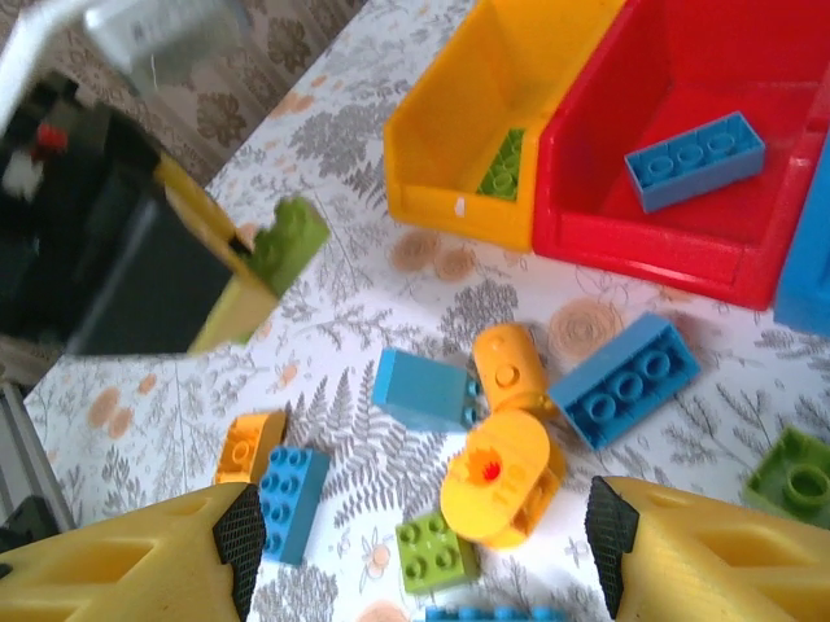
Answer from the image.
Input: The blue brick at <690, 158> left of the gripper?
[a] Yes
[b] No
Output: [b] No
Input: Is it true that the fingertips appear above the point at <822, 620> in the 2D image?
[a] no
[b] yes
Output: [b] yes
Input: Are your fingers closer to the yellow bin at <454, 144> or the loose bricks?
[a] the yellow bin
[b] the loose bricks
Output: [b] the loose bricks
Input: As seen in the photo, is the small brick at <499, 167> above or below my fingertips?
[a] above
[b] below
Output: [a] above
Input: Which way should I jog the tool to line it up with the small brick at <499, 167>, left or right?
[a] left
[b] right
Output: [b] right
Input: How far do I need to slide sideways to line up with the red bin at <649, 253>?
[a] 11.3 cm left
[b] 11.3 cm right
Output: [b] 11.3 cm right
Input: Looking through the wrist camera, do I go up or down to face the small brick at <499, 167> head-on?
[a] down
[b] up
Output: [b] up
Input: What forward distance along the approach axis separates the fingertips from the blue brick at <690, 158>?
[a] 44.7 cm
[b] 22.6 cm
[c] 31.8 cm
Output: [b] 22.6 cm
